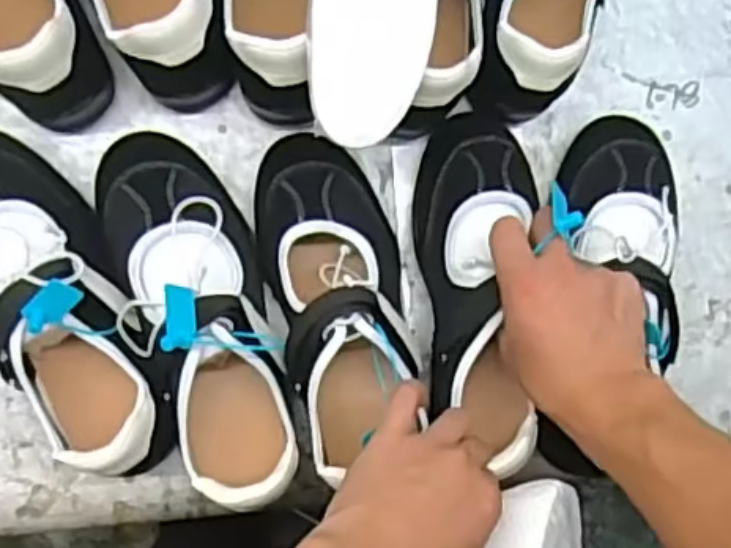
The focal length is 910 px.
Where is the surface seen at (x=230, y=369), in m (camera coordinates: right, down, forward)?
(-0.086, 0.062, 0.576)

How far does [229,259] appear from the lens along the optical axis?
22.29 inches

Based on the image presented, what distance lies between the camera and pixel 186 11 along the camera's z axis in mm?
538

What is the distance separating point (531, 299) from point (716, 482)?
152 mm

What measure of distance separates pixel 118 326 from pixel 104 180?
0.09 metres

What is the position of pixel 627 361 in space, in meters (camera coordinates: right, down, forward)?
(0.154, 0.052, 0.530)

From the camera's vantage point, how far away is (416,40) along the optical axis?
520mm

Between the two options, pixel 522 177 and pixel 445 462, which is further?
pixel 522 177

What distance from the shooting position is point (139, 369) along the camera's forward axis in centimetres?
55.4

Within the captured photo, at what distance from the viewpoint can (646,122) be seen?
2.216 ft

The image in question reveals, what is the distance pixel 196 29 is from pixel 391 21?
4.59 inches

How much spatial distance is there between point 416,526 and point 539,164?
312 millimetres

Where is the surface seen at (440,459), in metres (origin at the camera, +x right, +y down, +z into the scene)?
(0.041, 0.101, 0.489)

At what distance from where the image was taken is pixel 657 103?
26.75 inches

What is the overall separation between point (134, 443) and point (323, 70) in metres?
0.24

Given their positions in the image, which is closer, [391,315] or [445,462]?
[445,462]

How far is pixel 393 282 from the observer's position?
2.108 feet

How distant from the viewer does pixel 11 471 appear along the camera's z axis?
618mm

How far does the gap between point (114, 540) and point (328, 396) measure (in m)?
0.88

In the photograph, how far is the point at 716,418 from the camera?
0.68 metres
